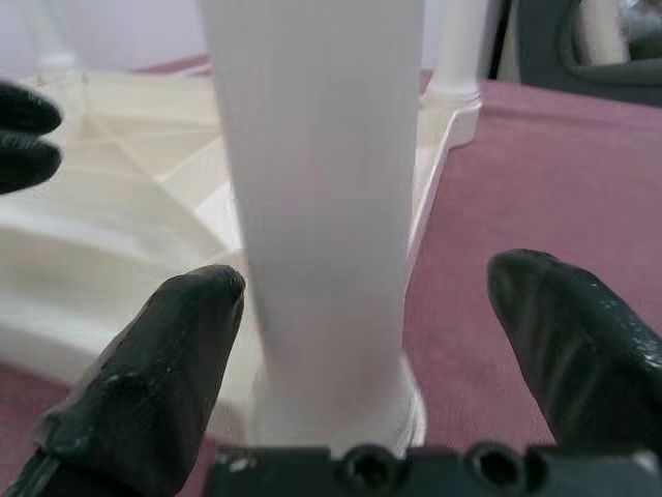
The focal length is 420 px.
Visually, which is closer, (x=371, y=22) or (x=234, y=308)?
(x=371, y=22)

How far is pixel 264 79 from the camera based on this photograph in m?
0.068

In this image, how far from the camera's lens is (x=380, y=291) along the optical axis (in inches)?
3.57

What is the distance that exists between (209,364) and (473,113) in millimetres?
329

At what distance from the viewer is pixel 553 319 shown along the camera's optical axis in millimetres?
75

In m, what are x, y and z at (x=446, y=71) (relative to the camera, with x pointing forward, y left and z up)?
(0.327, -0.090, 0.131)

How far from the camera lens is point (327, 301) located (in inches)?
3.46

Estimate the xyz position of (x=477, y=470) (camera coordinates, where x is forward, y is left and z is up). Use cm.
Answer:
(5.3, -1.9, -3.0)

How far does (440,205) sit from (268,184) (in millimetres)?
221

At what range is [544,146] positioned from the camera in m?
0.376

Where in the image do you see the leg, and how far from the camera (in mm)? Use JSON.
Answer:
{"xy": [321, 186], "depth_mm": 75}

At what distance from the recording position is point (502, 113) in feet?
1.426

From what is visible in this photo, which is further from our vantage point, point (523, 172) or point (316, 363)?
point (523, 172)

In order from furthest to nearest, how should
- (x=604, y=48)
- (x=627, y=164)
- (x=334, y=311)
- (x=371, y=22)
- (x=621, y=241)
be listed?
(x=604, y=48) > (x=627, y=164) > (x=621, y=241) > (x=334, y=311) > (x=371, y=22)

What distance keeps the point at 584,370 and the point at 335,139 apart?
0.182 feet

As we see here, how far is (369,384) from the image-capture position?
104mm

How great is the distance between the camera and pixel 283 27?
0.064 metres

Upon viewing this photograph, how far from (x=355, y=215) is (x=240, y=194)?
0.023m
